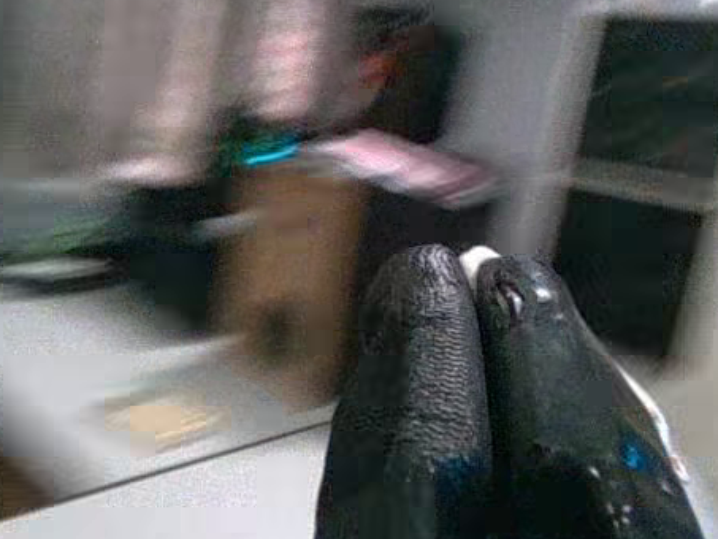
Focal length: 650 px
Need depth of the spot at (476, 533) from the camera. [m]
around 0.060 metres
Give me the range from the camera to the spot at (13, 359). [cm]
around 92.4 centimetres
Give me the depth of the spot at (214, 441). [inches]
around 32.6 inches
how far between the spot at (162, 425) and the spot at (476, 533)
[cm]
around 81.9 centimetres
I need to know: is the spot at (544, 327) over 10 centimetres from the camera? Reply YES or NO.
NO
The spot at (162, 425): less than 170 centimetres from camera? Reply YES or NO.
YES
